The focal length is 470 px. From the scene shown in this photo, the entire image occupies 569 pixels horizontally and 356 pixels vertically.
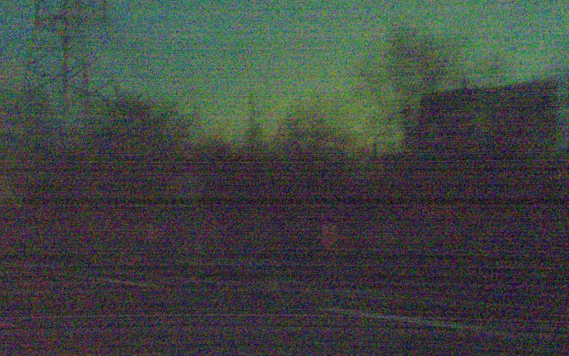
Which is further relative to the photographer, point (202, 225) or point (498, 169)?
point (202, 225)

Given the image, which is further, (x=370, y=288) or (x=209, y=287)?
(x=209, y=287)

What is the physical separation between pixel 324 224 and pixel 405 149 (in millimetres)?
4508

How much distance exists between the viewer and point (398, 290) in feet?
64.9

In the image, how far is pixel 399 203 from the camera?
2044cm

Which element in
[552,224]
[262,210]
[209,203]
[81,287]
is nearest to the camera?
[552,224]

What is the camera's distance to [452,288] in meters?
18.9

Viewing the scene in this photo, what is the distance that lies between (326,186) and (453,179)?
516cm

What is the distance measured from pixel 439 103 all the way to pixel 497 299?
857cm

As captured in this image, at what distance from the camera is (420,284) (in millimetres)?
19126

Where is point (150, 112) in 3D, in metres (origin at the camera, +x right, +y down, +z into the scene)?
(-9.49, -4.49, 32.20)

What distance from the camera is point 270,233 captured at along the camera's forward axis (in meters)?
20.8

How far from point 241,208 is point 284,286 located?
420 cm

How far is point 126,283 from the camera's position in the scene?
25.5m

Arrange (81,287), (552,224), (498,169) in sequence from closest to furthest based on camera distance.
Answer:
(552,224) < (498,169) < (81,287)

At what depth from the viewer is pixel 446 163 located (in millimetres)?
19935

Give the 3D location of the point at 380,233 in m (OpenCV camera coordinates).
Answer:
(3.73, 2.14, 19.05)

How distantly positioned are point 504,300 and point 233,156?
13.2 meters

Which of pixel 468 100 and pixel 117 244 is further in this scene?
pixel 117 244

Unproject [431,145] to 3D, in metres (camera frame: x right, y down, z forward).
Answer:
(6.18, -1.33, 20.99)

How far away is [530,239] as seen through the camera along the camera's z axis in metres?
17.1

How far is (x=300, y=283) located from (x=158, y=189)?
931 centimetres

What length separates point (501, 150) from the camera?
1903cm
